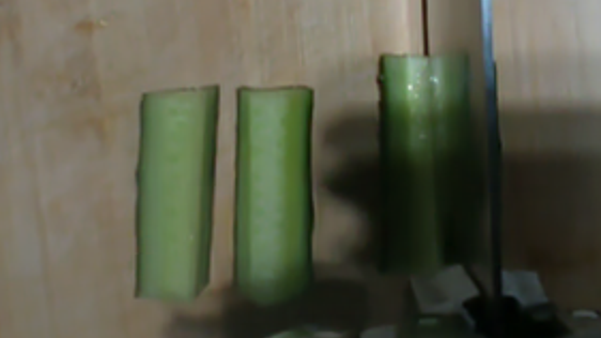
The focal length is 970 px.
Question: Do you think the cucumber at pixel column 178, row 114 is narrow enough for the gripper fingers if they open to 4 cm?
1: Yes
2: No
Answer: 1

Question: Move the cucumber, not the camera: which way, horizontally, gets it centred in the image?
1: right
2: left
Answer: 1

